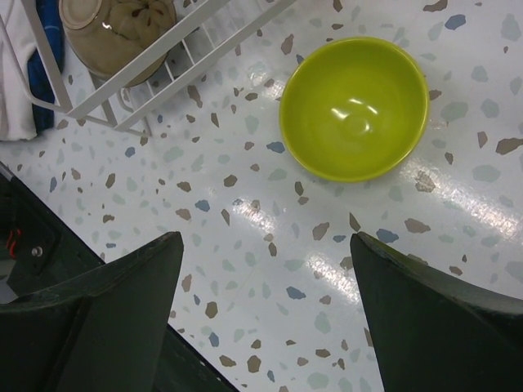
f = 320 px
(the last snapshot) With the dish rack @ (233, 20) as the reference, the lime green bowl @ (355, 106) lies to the right in the picture.
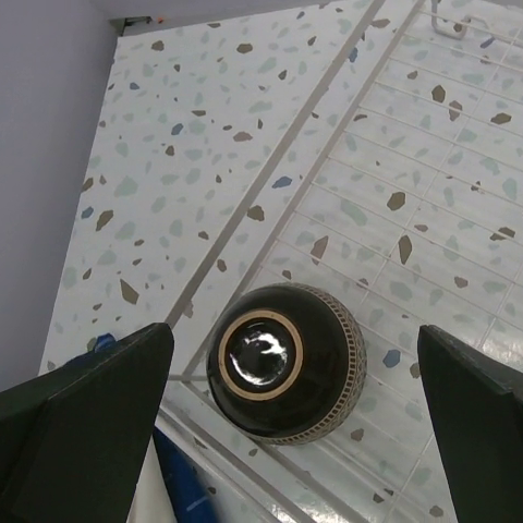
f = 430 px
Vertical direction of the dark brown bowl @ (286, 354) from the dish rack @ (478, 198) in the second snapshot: down
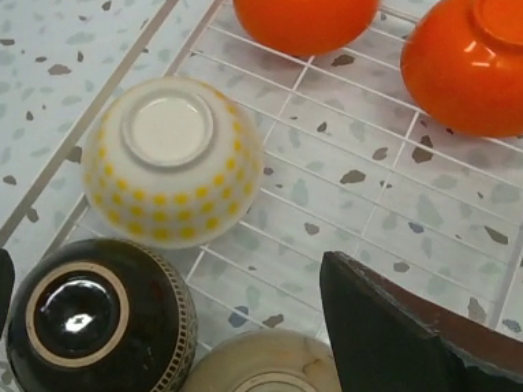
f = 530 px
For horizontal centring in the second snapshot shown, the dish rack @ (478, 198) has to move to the left.
